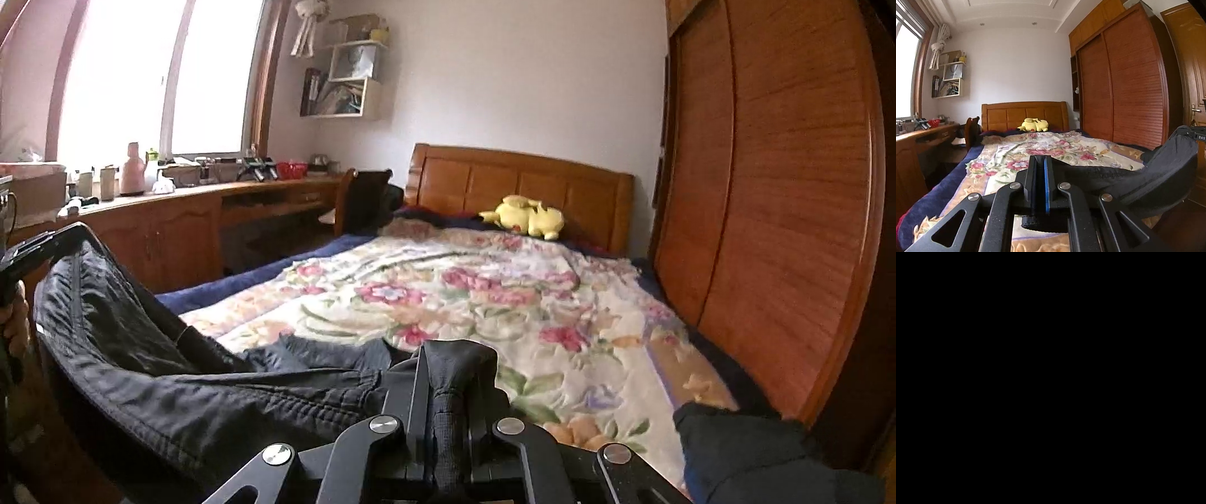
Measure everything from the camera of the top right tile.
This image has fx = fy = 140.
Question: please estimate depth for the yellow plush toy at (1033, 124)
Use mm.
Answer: 1912 mm.

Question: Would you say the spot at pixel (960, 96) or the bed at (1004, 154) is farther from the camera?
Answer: The spot at pixel (960, 96).

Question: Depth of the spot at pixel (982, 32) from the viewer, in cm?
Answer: 178.1 cm.

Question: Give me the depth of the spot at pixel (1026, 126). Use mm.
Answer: 1873 mm.

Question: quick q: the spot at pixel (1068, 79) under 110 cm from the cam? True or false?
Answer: False.

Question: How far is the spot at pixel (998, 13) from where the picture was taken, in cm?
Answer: 143.3 cm.

